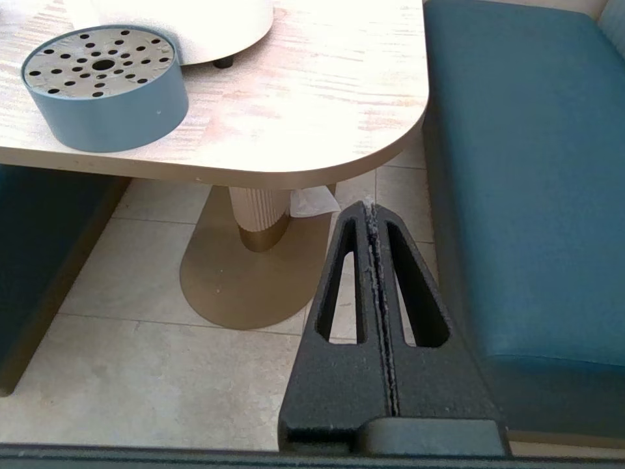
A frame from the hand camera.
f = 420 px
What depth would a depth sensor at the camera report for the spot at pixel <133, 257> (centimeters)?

118.1

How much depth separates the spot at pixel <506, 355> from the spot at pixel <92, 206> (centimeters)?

59.3

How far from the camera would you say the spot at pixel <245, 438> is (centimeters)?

88.6

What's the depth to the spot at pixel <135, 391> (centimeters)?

95.1

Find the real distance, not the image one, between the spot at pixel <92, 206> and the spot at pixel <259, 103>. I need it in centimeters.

94.2

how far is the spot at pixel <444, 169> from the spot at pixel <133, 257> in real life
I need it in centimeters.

85.7

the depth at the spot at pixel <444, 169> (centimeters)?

87.1

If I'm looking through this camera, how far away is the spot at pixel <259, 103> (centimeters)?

39.8

